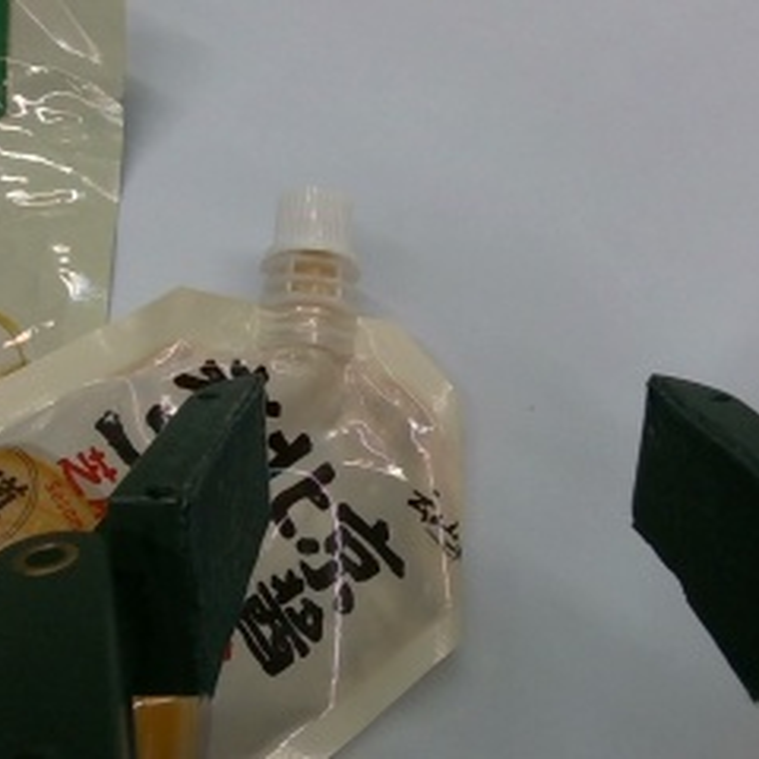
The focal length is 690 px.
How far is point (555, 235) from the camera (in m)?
0.198
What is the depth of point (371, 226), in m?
0.187
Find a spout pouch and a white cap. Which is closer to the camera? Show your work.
Spout pouch: at (343, 475), depth ≈ 14.8 cm
White cap: at (308, 222), depth ≈ 17.5 cm
Compare the depths: 14.8 < 17.5
Closer to the camera: spout pouch
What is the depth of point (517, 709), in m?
0.131
